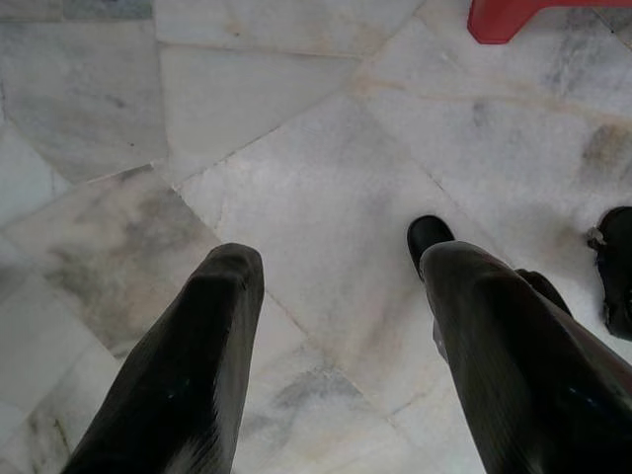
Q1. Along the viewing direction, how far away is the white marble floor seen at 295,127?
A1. I'd estimate 65.7 centimetres.

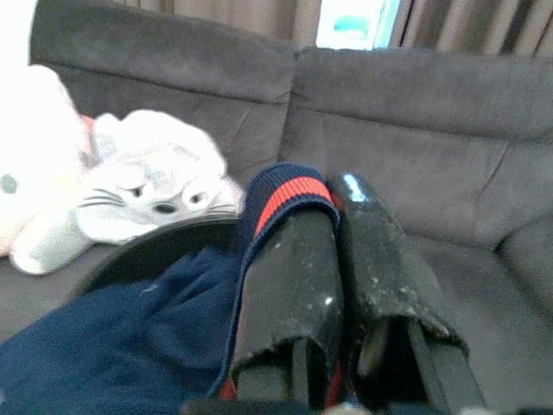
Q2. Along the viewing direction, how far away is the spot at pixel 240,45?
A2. I'd estimate 97.6 centimetres.

